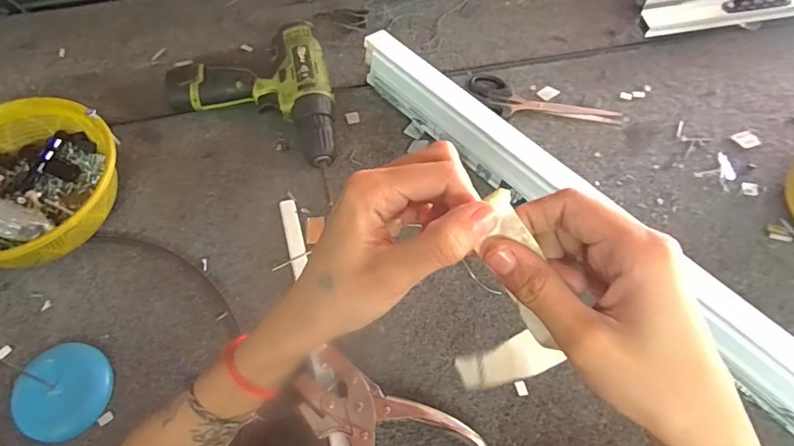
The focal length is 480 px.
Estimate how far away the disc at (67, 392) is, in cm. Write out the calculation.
Opposite edges: (10, 392), (112, 392)
Physical size ≈ 9.0 cm
Size in the image = 112 - 10 = 102 px
Depth = focal length × physical size / size in the image = 480 × 9.0 / 102 = 42.4 cm
